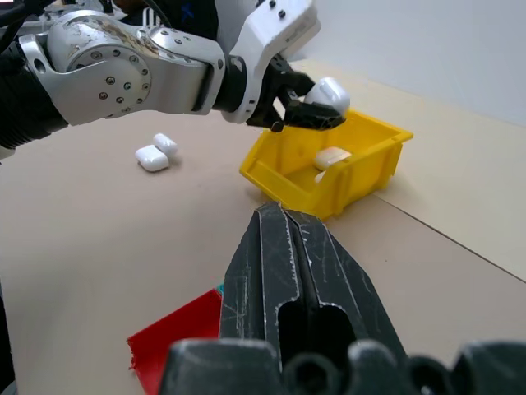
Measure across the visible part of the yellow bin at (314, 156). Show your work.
True span ≈ 16.6 cm
Endpoints: (262, 136), (385, 184)
Apparent span = √((385 - 262)² + (184 - 136)²) = 132 px
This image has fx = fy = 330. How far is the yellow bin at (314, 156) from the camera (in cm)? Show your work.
Distance = focal length · true span / apparent span = 330 · 16.6 / 132 = 41.5 cm
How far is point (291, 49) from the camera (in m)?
0.29
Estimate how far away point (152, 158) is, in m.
0.45
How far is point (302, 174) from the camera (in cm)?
43.9
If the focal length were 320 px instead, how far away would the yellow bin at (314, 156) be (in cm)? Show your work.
Distance = focal length · true span / apparent span = 320 · 16.6 / 132 = 40.2 cm
